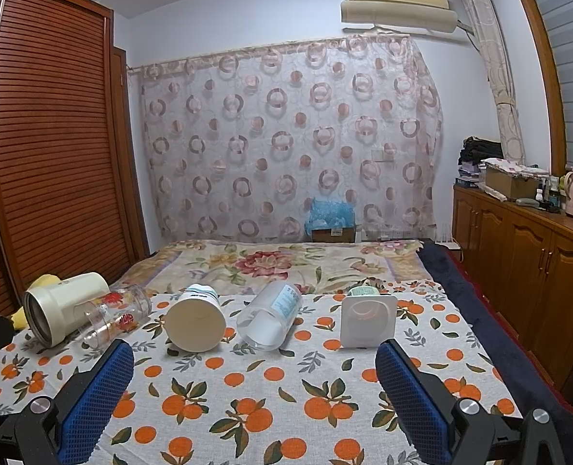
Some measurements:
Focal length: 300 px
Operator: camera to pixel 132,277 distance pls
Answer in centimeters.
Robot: Maybe 107.9 cm.
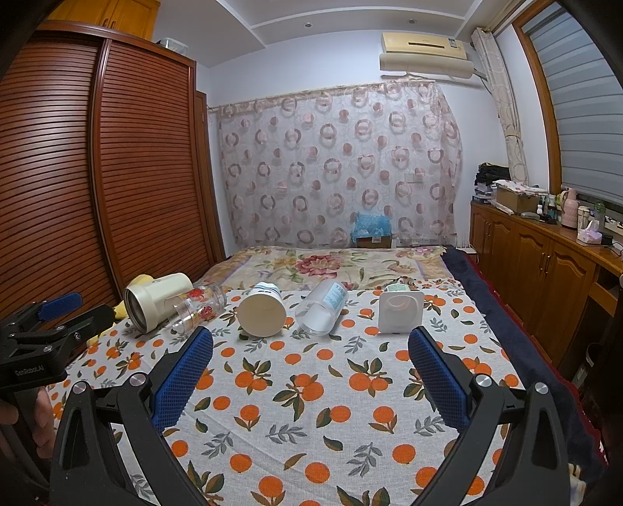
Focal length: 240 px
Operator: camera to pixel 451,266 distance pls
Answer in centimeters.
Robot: Maybe 112.4 cm.
